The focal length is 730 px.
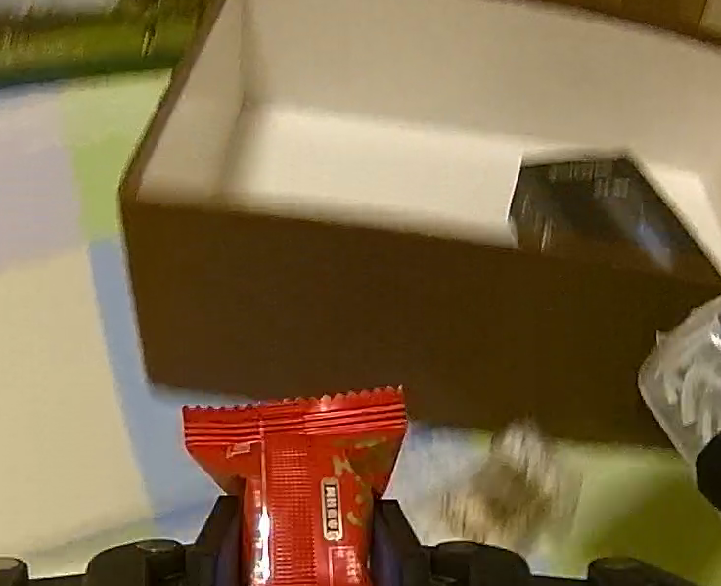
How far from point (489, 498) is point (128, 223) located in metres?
0.174

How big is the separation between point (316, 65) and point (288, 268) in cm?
24.7

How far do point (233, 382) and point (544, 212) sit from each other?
19.5cm

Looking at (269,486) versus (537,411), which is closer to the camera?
(269,486)

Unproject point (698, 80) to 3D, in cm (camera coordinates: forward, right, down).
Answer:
(44.1, 22.8, -14.5)

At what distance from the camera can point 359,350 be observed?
0.290 m

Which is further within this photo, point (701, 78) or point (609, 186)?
point (701, 78)

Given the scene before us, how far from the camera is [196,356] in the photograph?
30.1 centimetres

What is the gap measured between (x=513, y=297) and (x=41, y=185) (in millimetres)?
302

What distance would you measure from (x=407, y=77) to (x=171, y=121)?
0.215 m

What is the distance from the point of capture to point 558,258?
0.809ft

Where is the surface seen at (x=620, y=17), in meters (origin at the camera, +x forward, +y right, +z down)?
(0.419, 0.166, -0.175)

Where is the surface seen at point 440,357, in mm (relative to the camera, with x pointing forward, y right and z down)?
(289, 32, 25)

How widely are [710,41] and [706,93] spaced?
0.039 m

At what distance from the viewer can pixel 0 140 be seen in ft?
1.460

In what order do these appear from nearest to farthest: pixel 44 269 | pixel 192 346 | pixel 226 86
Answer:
pixel 192 346, pixel 44 269, pixel 226 86

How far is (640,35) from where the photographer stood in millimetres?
425

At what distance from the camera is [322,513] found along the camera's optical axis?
136 mm

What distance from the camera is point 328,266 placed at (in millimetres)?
257

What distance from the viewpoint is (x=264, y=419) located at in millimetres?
151

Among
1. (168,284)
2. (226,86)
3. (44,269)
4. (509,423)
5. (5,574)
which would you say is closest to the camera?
(5,574)

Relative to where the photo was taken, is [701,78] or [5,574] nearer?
[5,574]

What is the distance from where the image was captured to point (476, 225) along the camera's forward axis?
0.429 m
